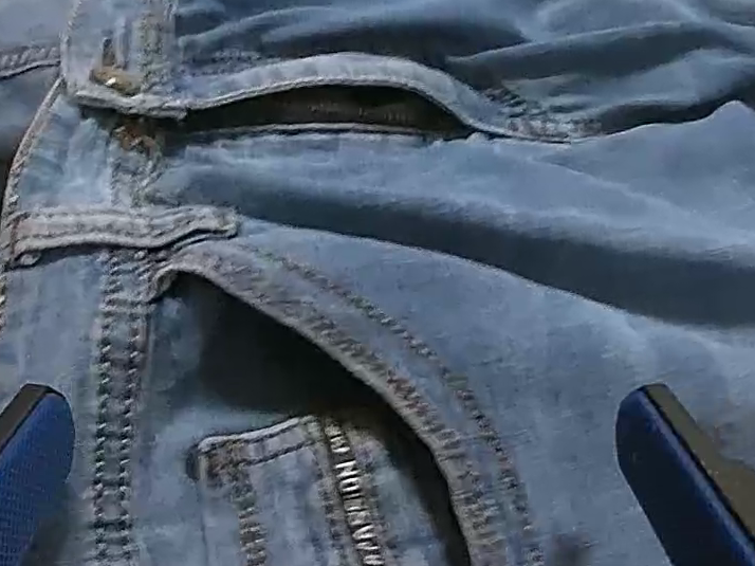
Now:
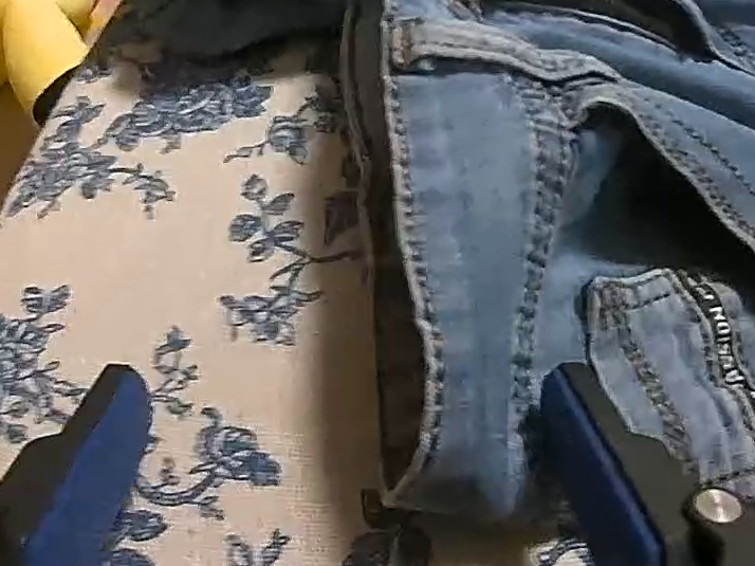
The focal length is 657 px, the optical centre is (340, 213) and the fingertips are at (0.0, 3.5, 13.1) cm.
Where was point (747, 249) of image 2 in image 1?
[380, 397]
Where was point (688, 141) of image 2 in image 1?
[305, 287]
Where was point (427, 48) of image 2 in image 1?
[27, 243]
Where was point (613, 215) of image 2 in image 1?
[251, 360]
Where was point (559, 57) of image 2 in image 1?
[171, 218]
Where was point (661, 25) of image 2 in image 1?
[399, 112]
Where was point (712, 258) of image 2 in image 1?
[362, 401]
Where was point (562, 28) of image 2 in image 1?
[253, 152]
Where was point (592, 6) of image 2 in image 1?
[296, 117]
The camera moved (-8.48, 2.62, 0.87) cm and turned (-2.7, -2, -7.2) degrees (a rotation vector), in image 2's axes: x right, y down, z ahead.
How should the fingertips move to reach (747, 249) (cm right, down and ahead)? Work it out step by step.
Same point in image 1: (380, 397)
Lens distortion: too large to triangulate
Depth ≈ 13.6 cm
Right of the camera ≈ 9.8 cm
Down from the camera ≈ 0.9 cm
Offset = (right, down, depth) - fingertips = (9.8, 0.9, 13.6) - (0.0, 3.5, 13.1) = (9.8, -2.6, 0.5) cm
Between the fingers? no
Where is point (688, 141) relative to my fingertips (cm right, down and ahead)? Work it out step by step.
Same point in image 1: (305, 287)
Lens distortion: too large to triangulate
Depth ≈ 13.7 cm
Right of the camera ≈ 8.1 cm
Down from the camera ≈ -1.7 cm
Offset = (right, down, depth) - fingertips = (8.1, -1.7, 13.7) - (0.0, 3.5, 13.1) = (8.1, -5.2, 0.6) cm
Between the fingers? no
